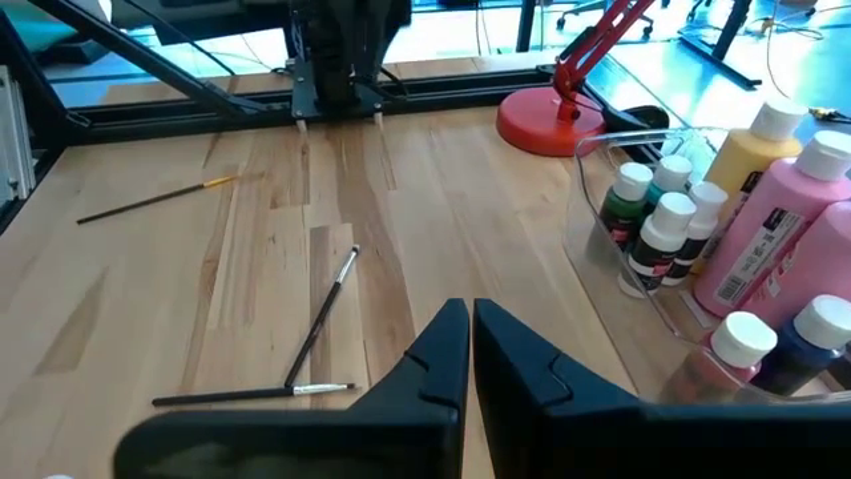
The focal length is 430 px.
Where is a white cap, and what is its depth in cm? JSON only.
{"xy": [742, 339], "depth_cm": 24.4}
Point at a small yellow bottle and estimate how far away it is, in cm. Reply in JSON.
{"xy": [763, 144], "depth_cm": 31.7}
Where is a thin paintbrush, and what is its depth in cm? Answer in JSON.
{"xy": [210, 184], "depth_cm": 50.7}
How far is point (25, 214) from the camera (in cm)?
46.9
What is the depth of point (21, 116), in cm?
49.9
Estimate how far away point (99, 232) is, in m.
0.451
